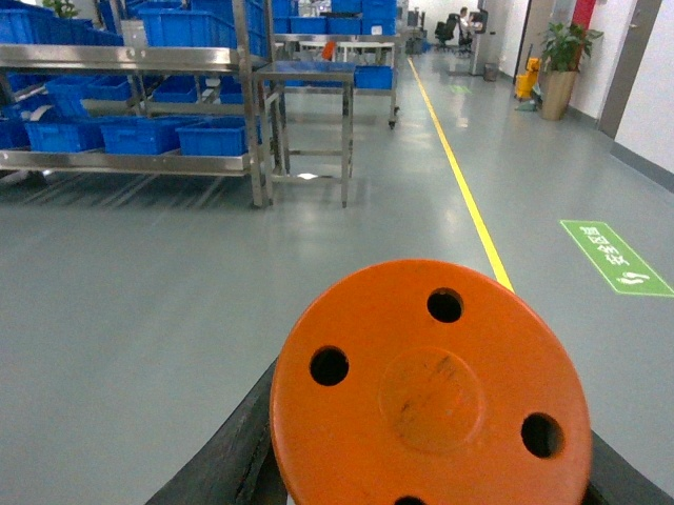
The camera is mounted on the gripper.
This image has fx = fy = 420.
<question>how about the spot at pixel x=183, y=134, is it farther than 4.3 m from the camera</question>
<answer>nope</answer>
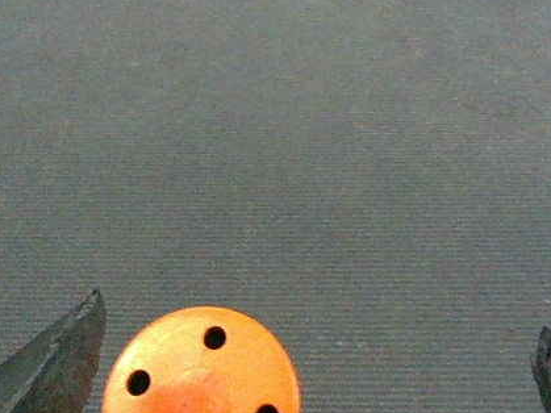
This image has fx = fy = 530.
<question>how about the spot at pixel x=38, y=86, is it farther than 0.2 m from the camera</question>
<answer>yep</answer>
